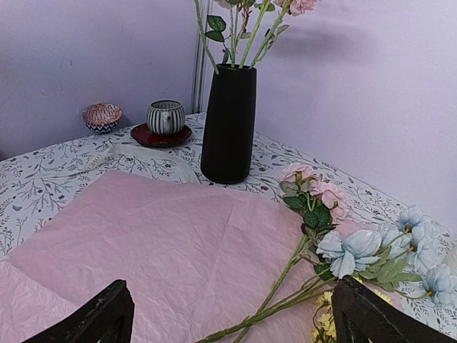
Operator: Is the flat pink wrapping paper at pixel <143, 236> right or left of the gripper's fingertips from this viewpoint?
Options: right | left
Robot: left
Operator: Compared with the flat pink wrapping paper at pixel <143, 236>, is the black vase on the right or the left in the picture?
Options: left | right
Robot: right
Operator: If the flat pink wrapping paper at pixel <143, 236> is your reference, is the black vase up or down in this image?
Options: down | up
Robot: up
